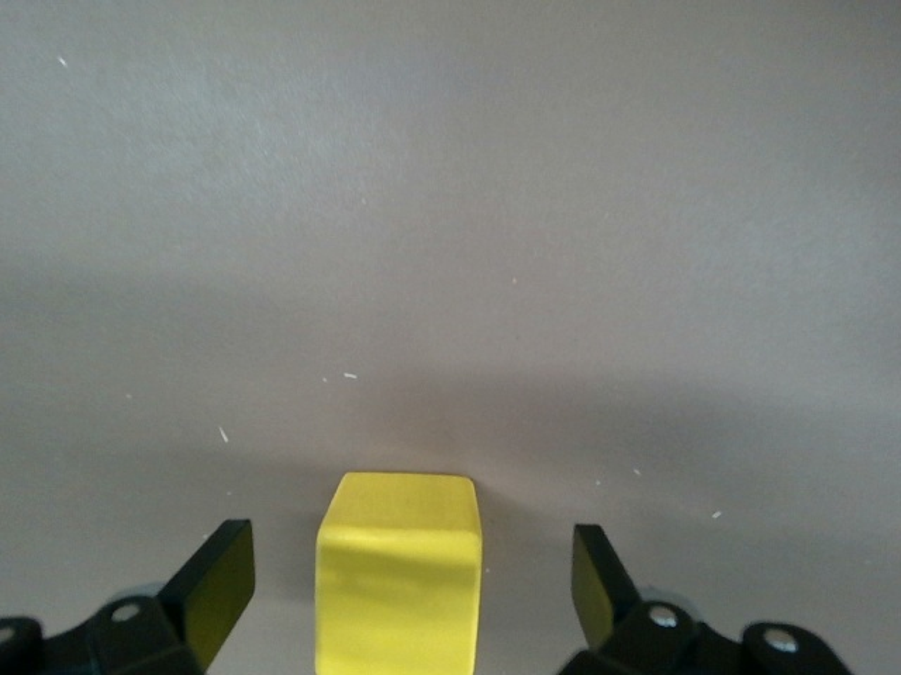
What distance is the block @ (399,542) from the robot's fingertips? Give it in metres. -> about 0.006 metres
